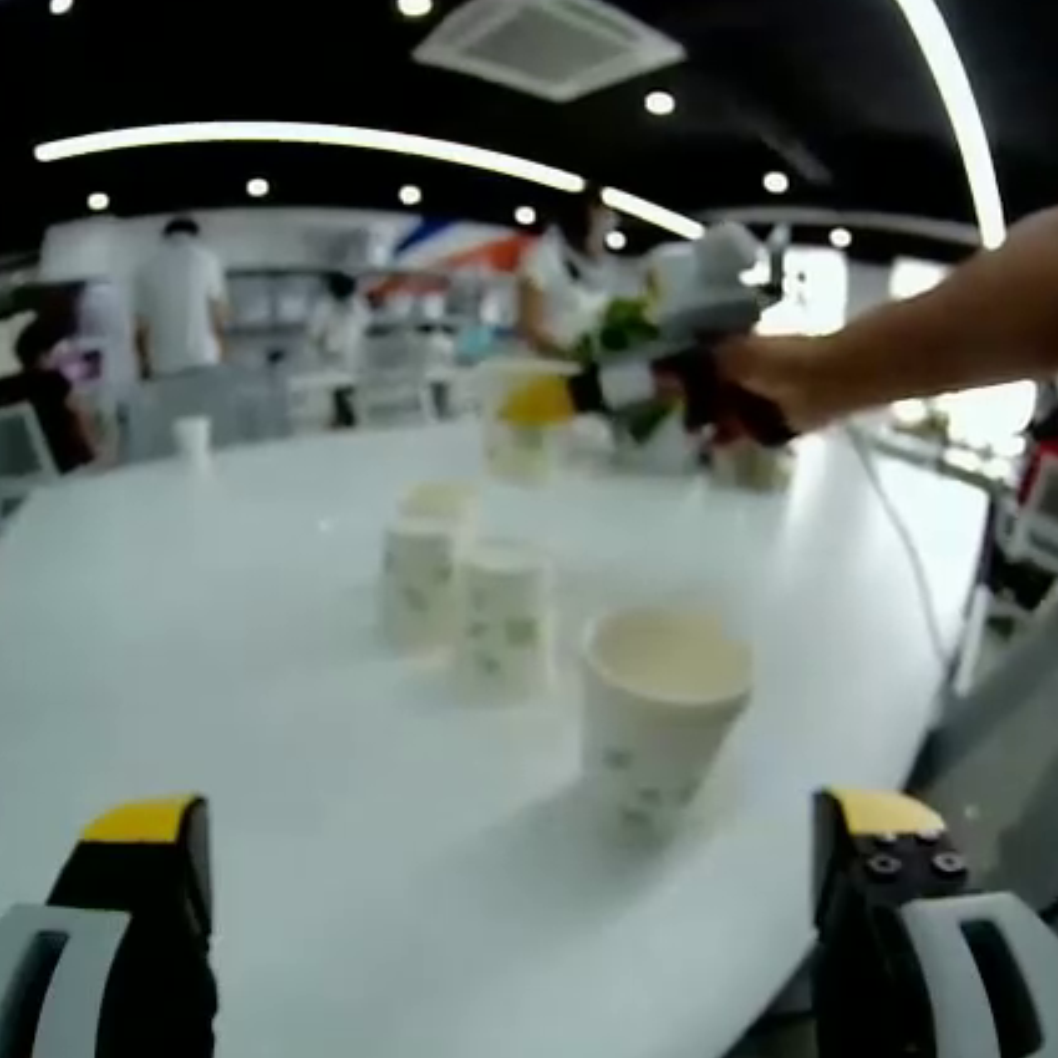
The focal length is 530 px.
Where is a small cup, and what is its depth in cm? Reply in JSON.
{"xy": [419, 546], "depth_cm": 34.2}
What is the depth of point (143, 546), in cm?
51.8
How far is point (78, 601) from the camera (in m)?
0.39
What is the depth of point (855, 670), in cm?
34.7
